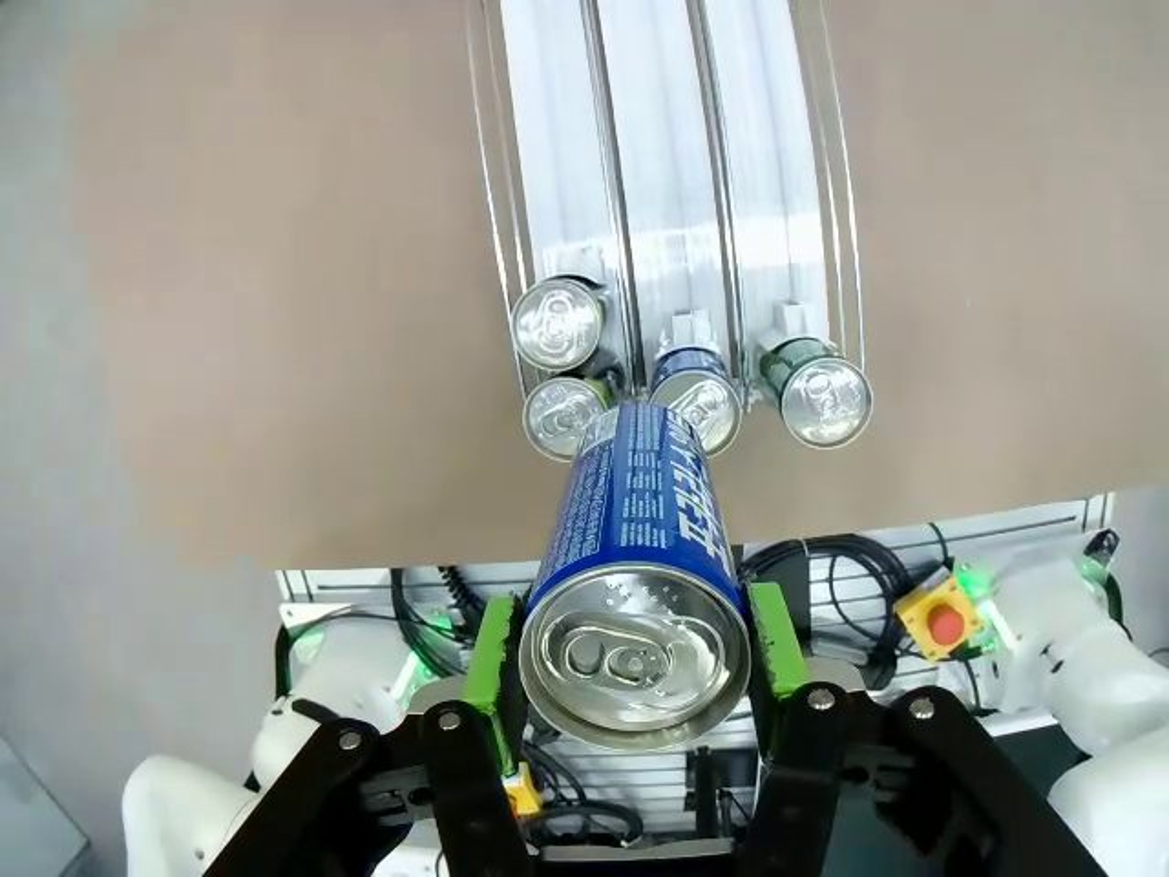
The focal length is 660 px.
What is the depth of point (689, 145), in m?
0.436
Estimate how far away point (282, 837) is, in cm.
8.2
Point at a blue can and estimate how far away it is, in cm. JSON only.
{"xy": [634, 653], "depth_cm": 12.8}
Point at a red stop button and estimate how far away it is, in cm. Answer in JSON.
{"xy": [947, 625], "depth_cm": 58.1}
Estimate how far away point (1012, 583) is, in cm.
63.1
